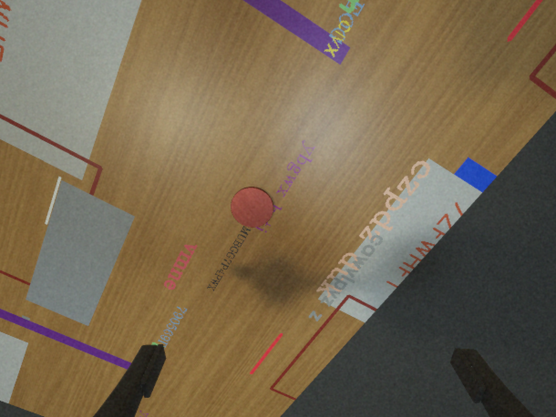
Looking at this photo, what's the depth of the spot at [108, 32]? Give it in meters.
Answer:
0.130 m
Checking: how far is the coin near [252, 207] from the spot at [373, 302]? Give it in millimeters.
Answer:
93 mm
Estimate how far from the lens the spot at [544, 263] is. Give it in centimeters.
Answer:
16.5 cm
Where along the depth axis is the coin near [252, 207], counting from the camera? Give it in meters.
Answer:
0.156 m
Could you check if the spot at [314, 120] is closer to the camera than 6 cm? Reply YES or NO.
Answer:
NO
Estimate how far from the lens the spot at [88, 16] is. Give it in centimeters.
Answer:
12.8 cm
